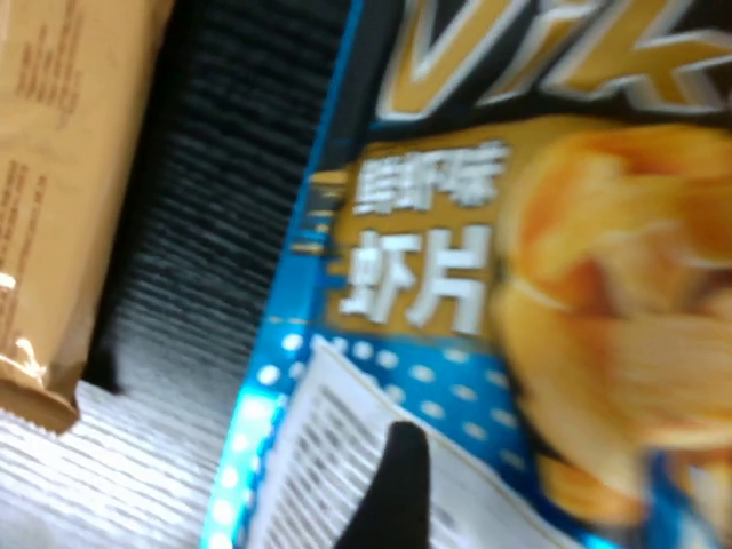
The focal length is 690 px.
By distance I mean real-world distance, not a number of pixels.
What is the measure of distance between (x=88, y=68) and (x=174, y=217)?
0.039 metres

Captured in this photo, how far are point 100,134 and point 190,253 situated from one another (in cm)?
3.4

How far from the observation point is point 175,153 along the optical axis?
0.168 m

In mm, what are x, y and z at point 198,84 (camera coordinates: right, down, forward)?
(-37, -47, 163)

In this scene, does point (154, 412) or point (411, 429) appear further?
point (154, 412)

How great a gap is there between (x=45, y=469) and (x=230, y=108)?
112 mm

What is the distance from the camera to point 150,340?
0.179 m

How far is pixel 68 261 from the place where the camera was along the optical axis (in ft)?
0.553

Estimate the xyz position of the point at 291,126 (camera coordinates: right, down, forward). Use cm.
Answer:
(-1.5, -3.7, 16.2)

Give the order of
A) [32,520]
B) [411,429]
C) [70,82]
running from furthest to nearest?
[32,520]
[70,82]
[411,429]

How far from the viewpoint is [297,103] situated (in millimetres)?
161

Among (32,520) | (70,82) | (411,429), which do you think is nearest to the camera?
(411,429)

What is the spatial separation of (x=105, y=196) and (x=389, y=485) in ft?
0.356

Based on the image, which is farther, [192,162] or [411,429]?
[192,162]

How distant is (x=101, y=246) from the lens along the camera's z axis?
16.9cm

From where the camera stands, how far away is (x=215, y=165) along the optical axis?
167 millimetres

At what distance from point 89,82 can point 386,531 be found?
126 millimetres

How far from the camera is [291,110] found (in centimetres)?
16.1

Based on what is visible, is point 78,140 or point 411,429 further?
point 78,140

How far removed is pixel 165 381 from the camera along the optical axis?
180 mm

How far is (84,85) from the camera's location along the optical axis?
160 millimetres

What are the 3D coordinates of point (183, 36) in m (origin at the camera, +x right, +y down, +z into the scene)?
(-0.040, -0.057, 0.162)

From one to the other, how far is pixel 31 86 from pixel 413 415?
116mm
